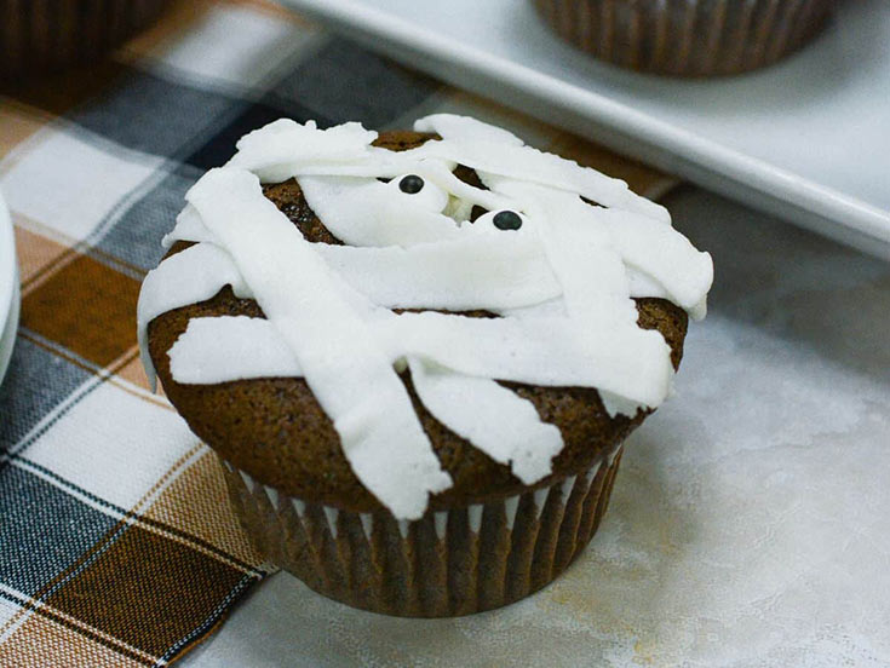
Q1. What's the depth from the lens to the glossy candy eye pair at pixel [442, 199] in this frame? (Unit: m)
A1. 0.241 m.

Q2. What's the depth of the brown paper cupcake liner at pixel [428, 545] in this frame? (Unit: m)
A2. 0.238 m.

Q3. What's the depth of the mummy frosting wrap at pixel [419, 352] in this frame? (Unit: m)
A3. 0.220 m.

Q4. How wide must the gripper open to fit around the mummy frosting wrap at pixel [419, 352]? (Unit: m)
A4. 0.071 m.

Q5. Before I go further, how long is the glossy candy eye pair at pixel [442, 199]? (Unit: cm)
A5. 1.9 cm.

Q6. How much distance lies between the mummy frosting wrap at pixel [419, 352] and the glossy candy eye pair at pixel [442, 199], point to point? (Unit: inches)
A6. 1.2 in.

